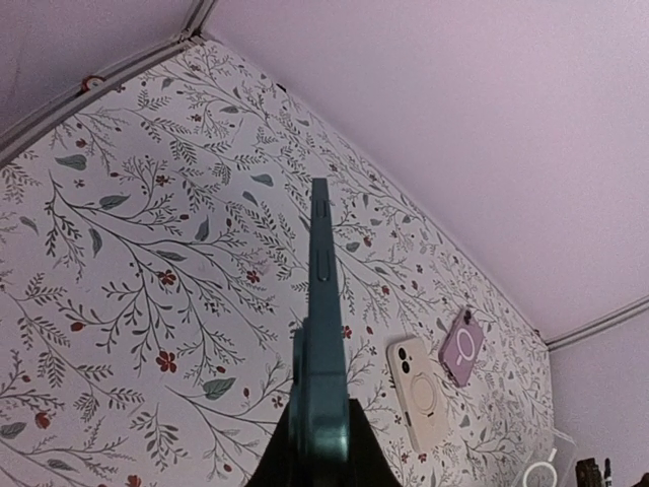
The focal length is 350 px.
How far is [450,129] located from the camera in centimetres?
54.4

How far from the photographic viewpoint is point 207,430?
24.6 centimetres

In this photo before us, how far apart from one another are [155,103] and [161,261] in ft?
0.671

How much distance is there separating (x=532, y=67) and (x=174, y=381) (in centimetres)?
62.0

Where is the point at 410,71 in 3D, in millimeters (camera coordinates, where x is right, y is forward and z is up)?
(142, 496, 266)

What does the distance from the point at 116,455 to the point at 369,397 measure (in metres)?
0.272

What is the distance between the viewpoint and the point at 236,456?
0.249 meters

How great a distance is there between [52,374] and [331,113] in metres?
0.553

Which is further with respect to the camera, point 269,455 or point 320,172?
point 320,172

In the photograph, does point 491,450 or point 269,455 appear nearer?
point 269,455

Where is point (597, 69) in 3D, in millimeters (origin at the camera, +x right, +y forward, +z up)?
(443, 385, 271)

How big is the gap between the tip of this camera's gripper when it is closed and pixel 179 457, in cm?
20.8

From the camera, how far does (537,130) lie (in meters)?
0.493

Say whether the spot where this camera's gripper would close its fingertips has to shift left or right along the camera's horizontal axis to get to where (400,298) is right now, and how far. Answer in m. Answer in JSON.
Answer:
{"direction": "right", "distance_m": 0.112}

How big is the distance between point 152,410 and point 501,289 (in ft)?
2.572

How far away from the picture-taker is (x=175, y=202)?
329 millimetres

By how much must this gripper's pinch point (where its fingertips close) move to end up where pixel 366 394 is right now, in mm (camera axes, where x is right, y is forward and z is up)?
(51, 272, -125)

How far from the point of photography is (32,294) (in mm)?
204

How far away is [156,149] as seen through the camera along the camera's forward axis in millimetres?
340

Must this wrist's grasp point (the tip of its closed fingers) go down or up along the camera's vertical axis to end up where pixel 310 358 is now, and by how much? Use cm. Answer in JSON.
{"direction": "up", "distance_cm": 2.6}

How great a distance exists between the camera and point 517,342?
2.239ft

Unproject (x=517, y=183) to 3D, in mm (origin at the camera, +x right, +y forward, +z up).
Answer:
(367, 571, 104)

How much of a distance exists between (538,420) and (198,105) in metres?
0.904

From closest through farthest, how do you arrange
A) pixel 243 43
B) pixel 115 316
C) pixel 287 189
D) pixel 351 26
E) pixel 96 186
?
pixel 115 316
pixel 96 186
pixel 287 189
pixel 351 26
pixel 243 43

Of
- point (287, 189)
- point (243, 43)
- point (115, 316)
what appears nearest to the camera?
point (115, 316)

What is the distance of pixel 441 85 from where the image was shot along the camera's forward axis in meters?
0.497

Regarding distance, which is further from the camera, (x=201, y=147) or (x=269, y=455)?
(x=201, y=147)
